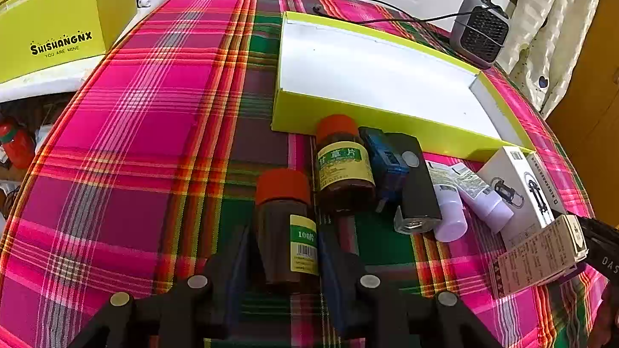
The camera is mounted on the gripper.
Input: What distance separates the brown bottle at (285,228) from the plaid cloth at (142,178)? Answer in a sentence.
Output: Going straight from the brown bottle at (285,228) to the plaid cloth at (142,178) covers 3.8 in.
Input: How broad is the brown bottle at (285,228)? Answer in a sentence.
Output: A grasp on the brown bottle at (285,228) requires a jaw opening of about 1.0 in.
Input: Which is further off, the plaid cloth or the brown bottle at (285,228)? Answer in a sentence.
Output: Of the plaid cloth and the brown bottle at (285,228), the more distant from the viewpoint is the plaid cloth.
